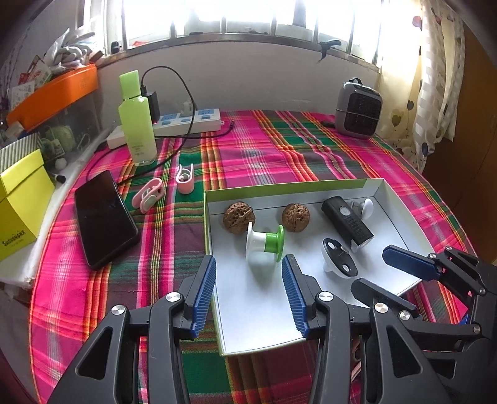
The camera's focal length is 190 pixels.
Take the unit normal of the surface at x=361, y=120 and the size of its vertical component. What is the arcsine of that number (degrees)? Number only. 5
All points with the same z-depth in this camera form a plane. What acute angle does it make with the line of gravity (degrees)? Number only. 45
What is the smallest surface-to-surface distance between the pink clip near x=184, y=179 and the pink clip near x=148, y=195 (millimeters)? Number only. 18
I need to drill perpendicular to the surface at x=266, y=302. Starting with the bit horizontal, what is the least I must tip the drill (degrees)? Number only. 90
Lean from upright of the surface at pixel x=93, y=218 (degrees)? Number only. 87
